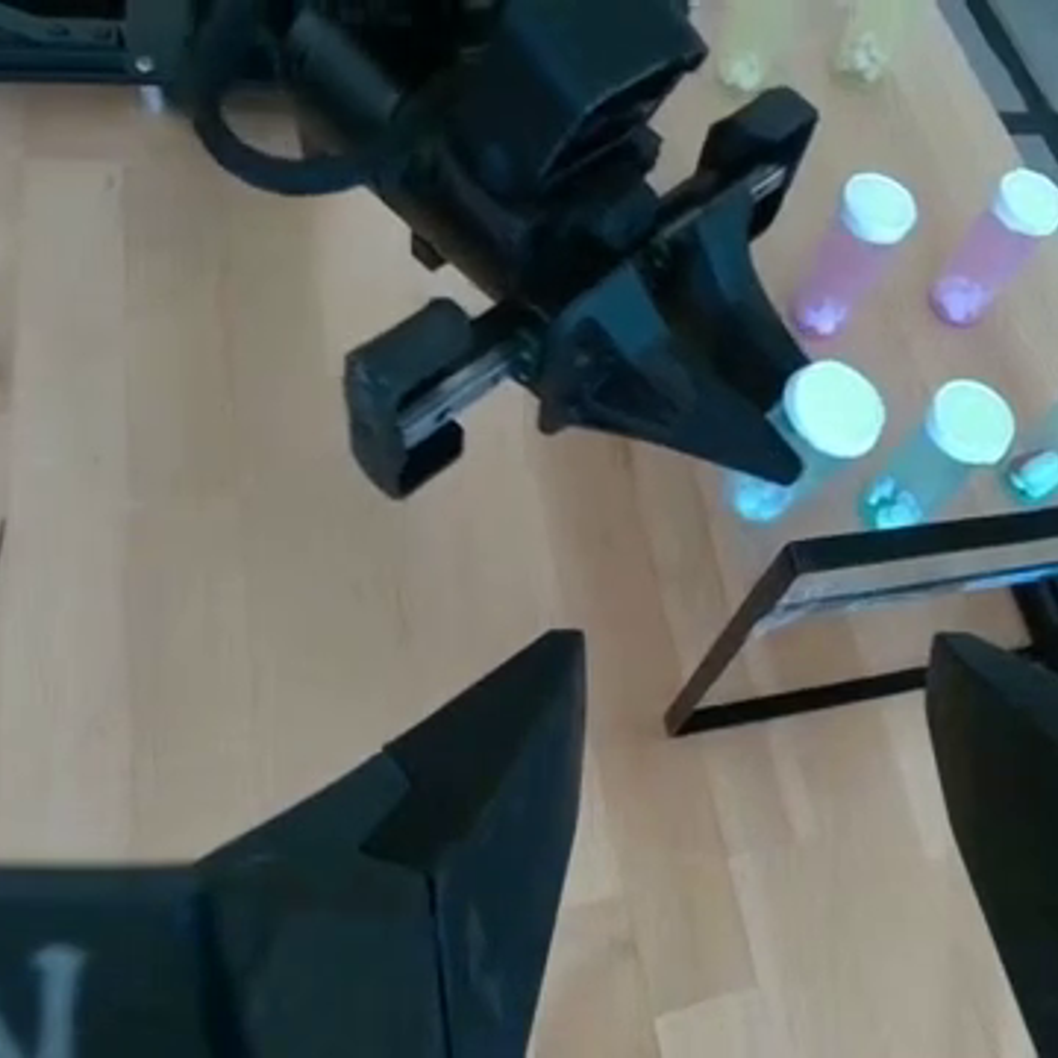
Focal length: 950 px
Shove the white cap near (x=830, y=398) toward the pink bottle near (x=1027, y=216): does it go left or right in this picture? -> right
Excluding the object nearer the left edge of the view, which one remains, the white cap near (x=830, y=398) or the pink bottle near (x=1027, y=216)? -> the pink bottle
